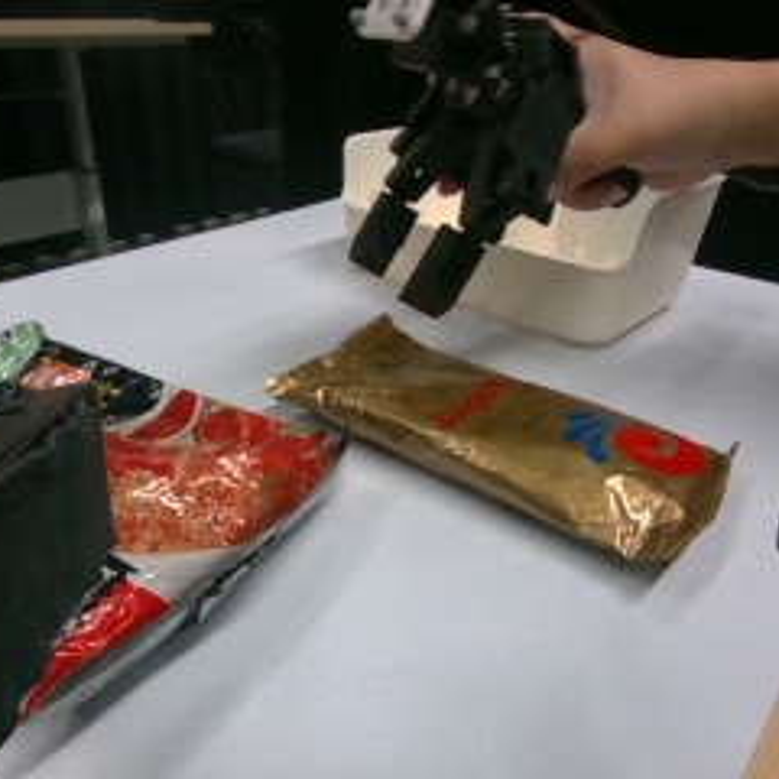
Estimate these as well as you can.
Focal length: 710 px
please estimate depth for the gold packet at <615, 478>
It's 271 mm away.
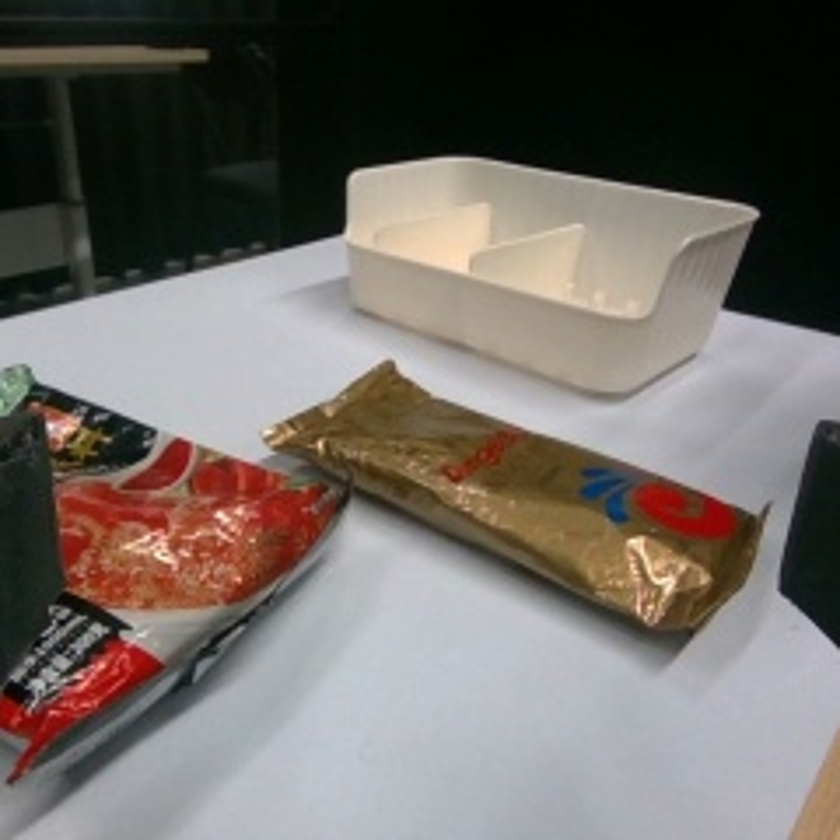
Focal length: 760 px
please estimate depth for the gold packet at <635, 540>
It's 272 mm away.
